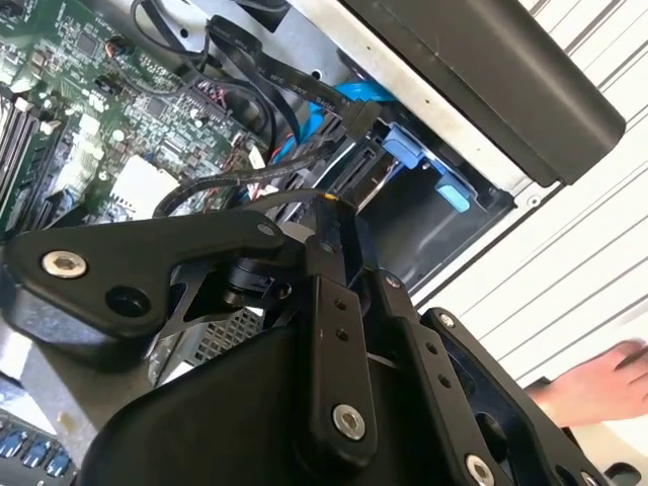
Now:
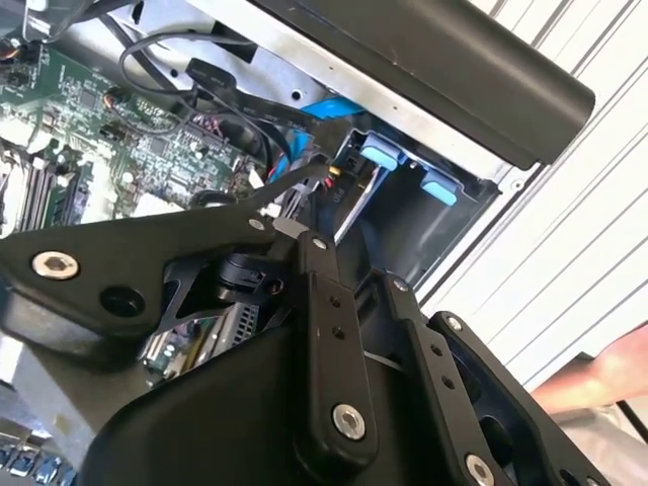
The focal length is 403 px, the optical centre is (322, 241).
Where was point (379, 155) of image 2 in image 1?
[400, 150]
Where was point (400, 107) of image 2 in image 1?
[432, 102]
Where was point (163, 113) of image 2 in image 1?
[166, 74]
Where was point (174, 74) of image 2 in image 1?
[184, 34]
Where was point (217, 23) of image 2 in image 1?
out of view
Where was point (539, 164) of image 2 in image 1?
[559, 183]
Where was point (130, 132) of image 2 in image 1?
[127, 87]
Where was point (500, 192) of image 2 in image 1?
[515, 206]
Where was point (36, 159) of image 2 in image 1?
[20, 100]
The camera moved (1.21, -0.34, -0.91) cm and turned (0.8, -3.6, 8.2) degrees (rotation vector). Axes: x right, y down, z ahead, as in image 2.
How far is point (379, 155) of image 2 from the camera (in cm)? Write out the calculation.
Match in image 1: (400, 150)
Lens distortion: small
Corrected for the turn = (400, 150) rotated by (-0.8, 3.6, -8.2) degrees = (413, 143)
Disparity in x = 413 − 379 = 34 px
Pixels from centre = 413 − 322 = 91 px
Depth = (focal length × move right − pixels from centre × move ahead) / disparity = (403 × 1.21 − 91 × (-0.91)) / 34 = (487.63 − (-82.81)) / 34 = 570.44 / 34 = 16.8 cm
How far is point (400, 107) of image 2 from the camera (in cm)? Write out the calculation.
Match in image 1: (432, 102)
Lens distortion: small
Corrected for the turn = (432, 102) rotated by (-0.8, 3.6, -8.2) degrees = (438, 90)
Disparity in x = 438 − 400 = 38 px
Pixels from centre = 438 − 322 = 116 px
Depth = (focal length × move right − pixels from centre × move ahead) / disparity = (403 × 1.21 − 116 × (-0.91)) / 38 = (487.63 − (-105.56)) / 38 = 593.19 / 38 = 15.6 cm
